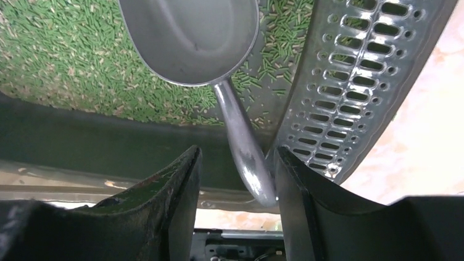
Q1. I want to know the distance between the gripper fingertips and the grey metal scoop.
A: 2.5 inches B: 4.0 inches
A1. B

